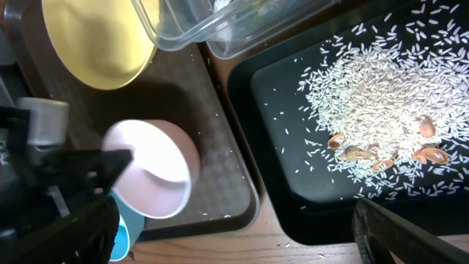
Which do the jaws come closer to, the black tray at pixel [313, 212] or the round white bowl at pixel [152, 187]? the black tray
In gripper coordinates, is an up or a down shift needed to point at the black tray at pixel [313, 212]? down
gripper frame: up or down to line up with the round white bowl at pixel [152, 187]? down
